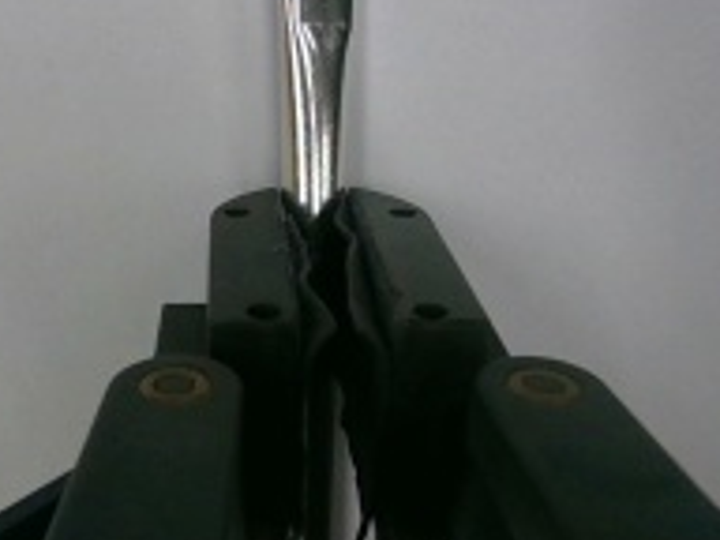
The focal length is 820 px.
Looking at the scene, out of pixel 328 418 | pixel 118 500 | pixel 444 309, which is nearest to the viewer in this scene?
pixel 118 500

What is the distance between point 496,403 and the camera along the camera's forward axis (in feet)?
0.238

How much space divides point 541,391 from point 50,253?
0.067 metres

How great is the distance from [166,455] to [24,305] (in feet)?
0.181

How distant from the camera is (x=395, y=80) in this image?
104mm

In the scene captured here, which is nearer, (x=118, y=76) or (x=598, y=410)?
(x=598, y=410)

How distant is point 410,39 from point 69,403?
67 millimetres

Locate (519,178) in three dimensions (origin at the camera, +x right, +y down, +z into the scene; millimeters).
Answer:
(20, -12, 107)

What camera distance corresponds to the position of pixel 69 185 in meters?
0.105

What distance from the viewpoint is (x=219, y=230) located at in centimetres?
9.0

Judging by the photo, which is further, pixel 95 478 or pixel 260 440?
pixel 260 440

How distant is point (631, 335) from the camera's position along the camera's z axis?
11.1 centimetres

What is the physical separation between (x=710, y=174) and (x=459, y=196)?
0.031m

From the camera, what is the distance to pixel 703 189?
0.108m

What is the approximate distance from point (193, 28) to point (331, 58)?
0.059ft

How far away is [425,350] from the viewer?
0.077 m

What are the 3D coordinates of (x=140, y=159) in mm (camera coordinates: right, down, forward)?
(-29, -15, 105)

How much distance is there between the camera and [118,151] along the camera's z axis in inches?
4.11

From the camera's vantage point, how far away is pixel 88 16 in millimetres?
101

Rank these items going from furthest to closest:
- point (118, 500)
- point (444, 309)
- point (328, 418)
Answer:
point (328, 418), point (444, 309), point (118, 500)

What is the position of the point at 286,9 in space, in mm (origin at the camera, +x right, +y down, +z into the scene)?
(-9, -32, 100)

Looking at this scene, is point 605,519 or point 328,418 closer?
point 605,519
